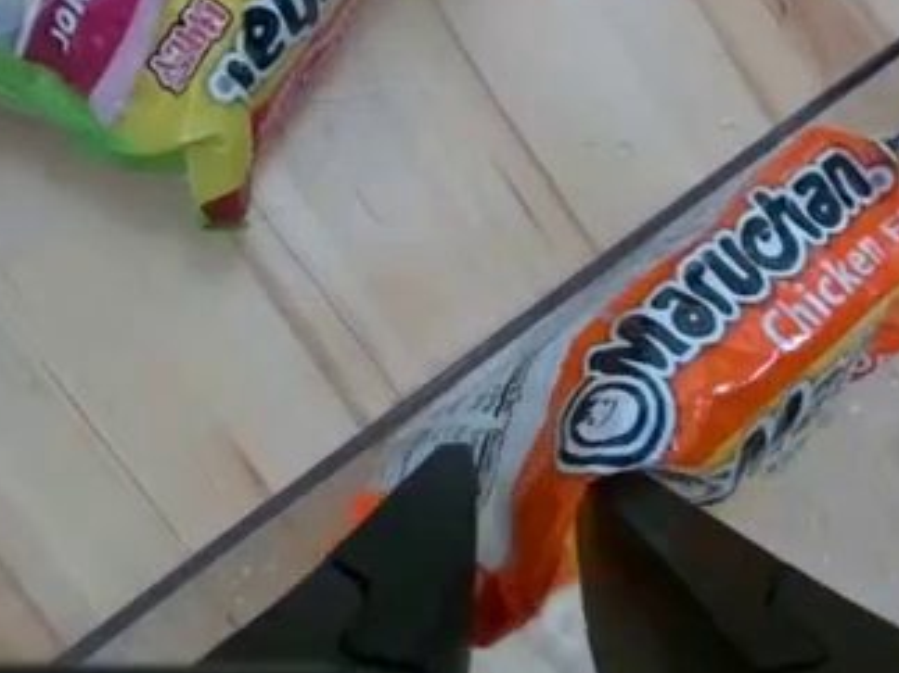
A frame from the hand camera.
Prompt: Operator question: is the orange-and-white packet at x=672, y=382 on the right of the gripper? Format: JSON
Response: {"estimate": true}

